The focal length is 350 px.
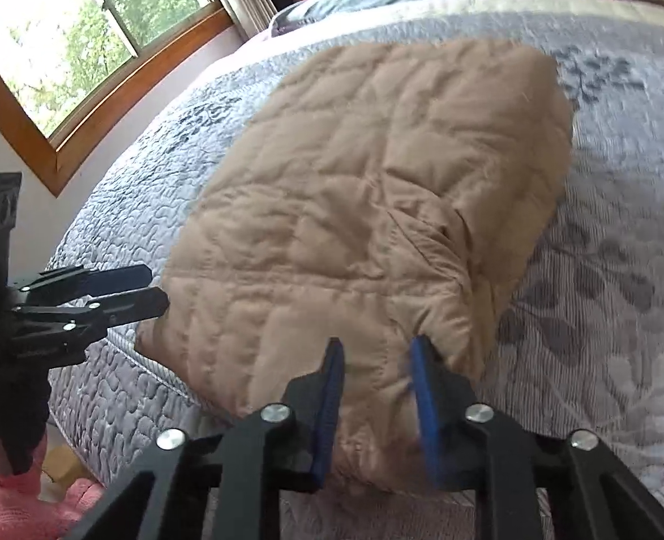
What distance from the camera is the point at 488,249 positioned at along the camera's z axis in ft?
0.47

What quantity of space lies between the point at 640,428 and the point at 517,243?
0.13 metres

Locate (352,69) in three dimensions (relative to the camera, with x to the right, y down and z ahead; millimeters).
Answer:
(11, -150, 230)

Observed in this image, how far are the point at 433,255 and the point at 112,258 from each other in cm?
49.2

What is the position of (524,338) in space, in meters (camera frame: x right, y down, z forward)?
(0.109, 0.040, 0.173)

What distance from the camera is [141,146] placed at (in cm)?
70.6

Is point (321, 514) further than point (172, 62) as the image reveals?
No

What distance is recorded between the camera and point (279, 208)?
0.603ft

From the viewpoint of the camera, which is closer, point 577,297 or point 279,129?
point 577,297

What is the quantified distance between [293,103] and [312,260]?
146mm

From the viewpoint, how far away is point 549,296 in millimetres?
178

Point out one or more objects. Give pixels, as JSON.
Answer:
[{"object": "window", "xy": [68, 24]}]

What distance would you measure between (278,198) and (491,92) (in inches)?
5.19

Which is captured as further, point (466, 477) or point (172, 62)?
point (172, 62)

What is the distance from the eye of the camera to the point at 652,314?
0.14 metres

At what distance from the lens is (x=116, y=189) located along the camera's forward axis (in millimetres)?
617

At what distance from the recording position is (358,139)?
7.25 inches

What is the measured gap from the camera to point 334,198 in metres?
0.17
